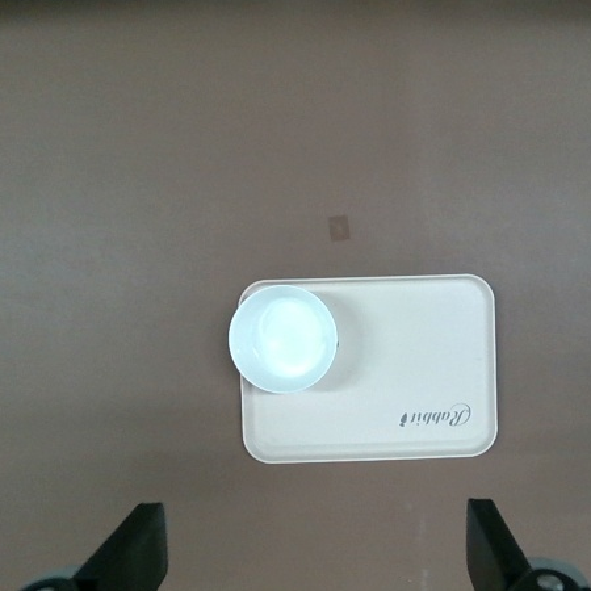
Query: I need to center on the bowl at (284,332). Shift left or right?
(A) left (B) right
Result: (A)
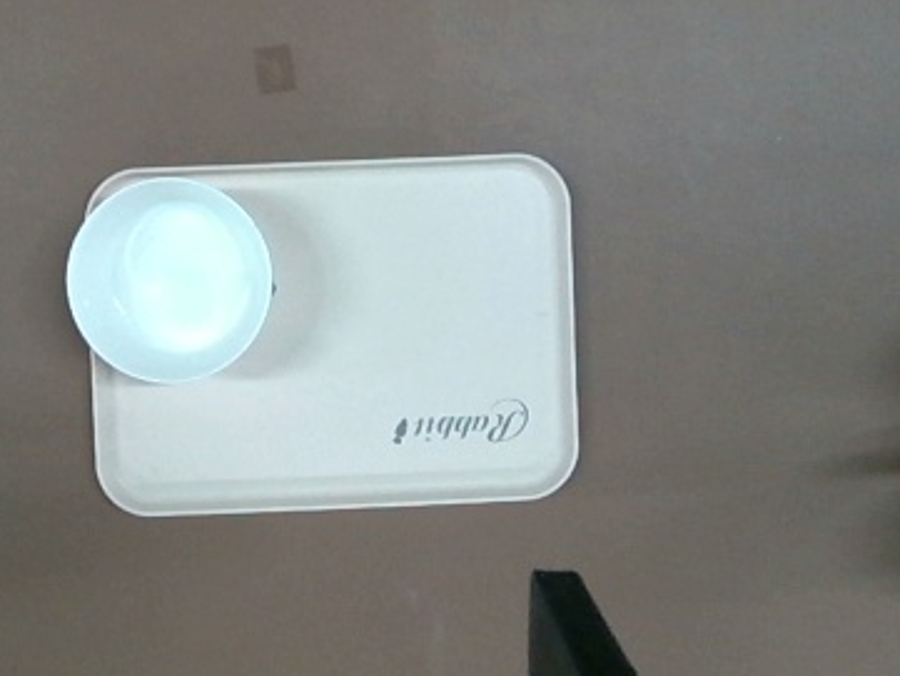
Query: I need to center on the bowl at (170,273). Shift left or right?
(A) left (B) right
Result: (A)
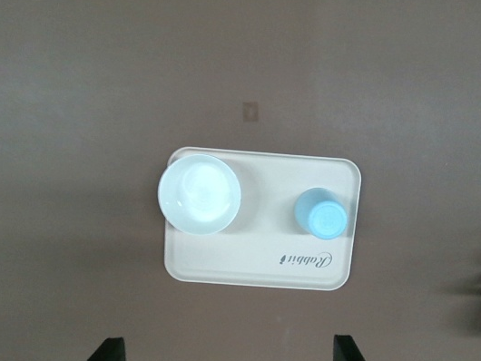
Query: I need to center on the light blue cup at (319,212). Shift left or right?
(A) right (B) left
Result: (A)
